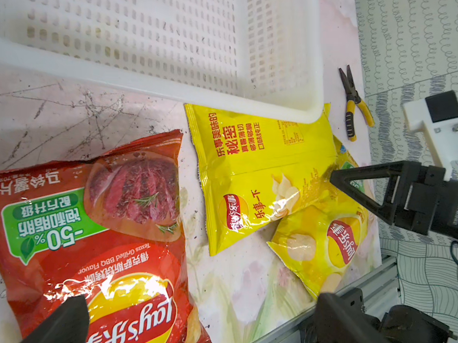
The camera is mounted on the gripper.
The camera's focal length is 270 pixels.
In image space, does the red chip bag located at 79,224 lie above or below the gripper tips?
The red chip bag located at 79,224 appears above the gripper tips in the photo.
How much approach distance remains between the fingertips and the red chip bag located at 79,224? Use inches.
About 3.4 inches.
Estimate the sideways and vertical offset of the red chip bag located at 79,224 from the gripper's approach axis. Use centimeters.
Shift 8.8 centimeters to the left and 3.4 centimeters down.
